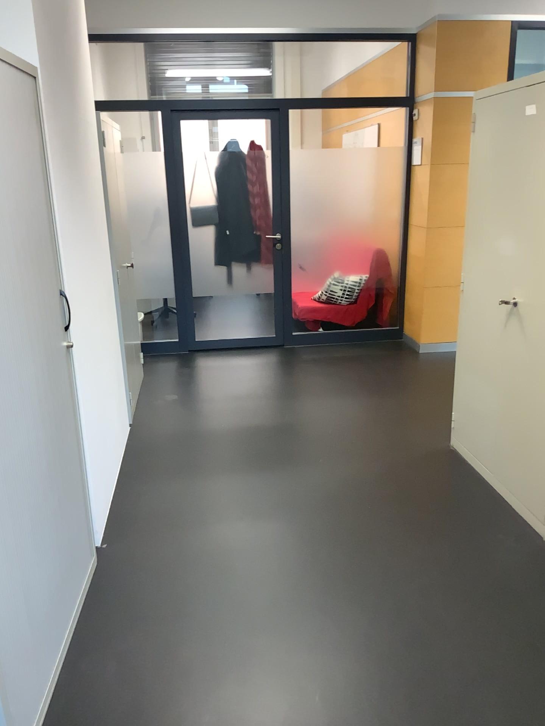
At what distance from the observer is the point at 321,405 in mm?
4152

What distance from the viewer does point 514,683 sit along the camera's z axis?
1863 millimetres

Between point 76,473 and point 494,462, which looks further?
point 494,462

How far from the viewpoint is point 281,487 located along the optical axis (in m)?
3.09

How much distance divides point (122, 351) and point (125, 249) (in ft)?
2.54

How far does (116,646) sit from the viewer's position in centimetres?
205

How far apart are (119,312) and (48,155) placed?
5.28 feet

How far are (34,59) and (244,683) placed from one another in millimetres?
2055

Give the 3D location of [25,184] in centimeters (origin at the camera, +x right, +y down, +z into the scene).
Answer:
(-72, -50, 178)

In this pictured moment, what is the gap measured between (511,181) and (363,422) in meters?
1.74

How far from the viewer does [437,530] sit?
8.73ft

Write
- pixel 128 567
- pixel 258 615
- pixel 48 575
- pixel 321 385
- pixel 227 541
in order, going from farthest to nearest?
pixel 321 385
pixel 227 541
pixel 128 567
pixel 258 615
pixel 48 575

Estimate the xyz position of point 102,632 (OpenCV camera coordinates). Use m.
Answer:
(-0.59, 0.97, 2.11)

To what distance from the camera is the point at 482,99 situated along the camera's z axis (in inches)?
108

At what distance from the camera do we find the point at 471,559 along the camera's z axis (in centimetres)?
246

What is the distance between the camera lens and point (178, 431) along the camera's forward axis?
380 cm

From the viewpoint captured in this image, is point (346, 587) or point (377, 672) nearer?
point (377, 672)

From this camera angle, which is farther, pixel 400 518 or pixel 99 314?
pixel 99 314

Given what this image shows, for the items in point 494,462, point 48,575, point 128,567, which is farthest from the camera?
point 494,462

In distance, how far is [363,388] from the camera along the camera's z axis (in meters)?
4.44

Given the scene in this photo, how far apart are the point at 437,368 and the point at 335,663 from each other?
3156 millimetres

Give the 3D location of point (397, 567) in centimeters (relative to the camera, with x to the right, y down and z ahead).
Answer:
(51, 85, 242)

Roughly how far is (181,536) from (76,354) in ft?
3.16
